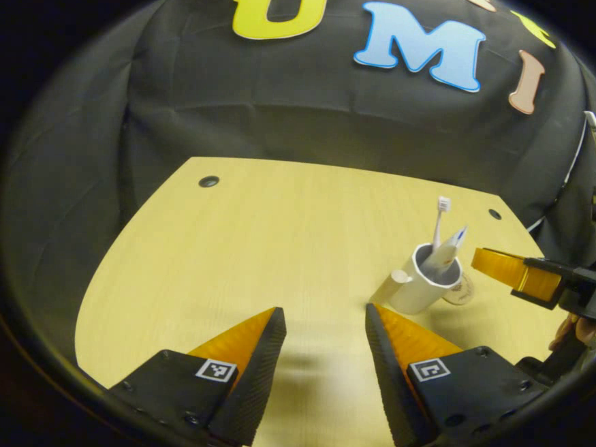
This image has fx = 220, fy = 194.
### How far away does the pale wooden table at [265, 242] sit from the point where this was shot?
40.1 centimetres.

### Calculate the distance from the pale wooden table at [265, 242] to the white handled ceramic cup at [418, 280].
27.0 centimetres.

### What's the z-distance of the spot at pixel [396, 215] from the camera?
49.4 centimetres.

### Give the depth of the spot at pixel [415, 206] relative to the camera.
52.8 centimetres.

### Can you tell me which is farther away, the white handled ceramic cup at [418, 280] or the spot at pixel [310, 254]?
The spot at pixel [310, 254].

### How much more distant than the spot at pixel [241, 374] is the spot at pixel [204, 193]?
43.8 centimetres.

